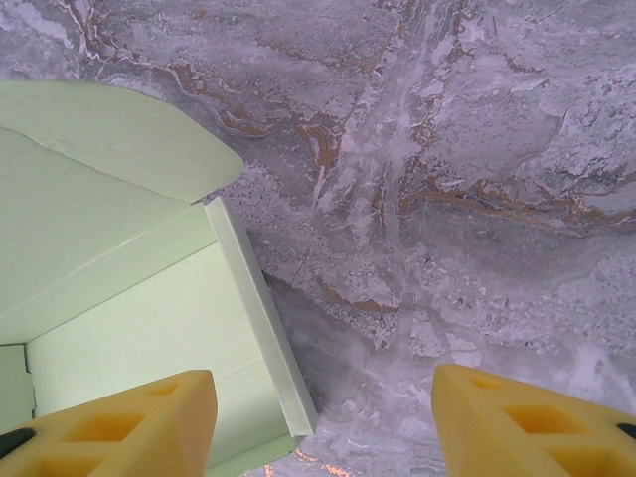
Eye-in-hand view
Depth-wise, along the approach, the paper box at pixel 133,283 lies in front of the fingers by 4.2 in.
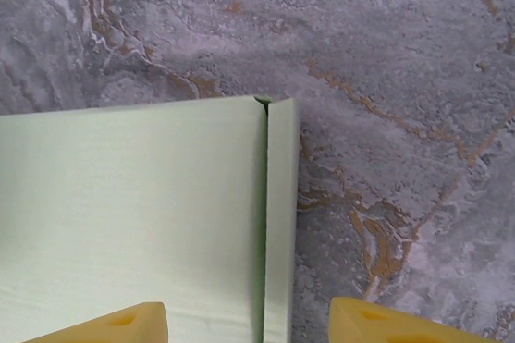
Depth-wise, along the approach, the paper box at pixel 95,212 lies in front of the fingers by 2.0 in.
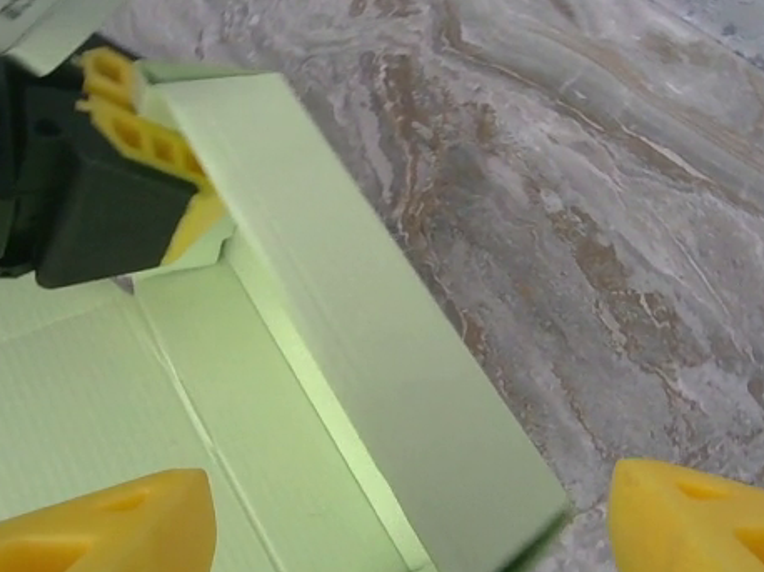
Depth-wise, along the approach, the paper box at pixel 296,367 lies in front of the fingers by 5.4 in.
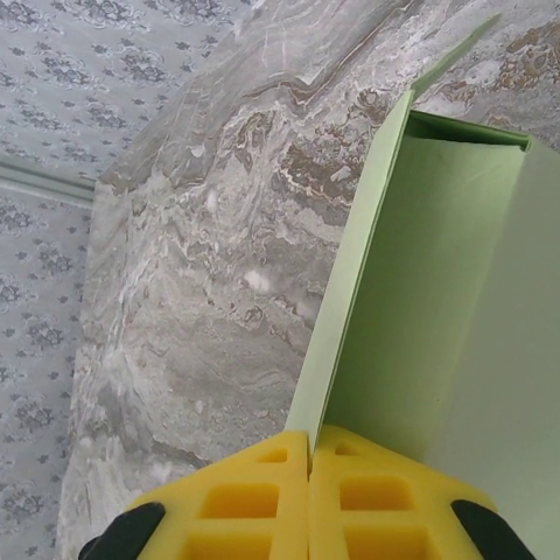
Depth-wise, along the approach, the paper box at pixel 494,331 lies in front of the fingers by 0.5 in.
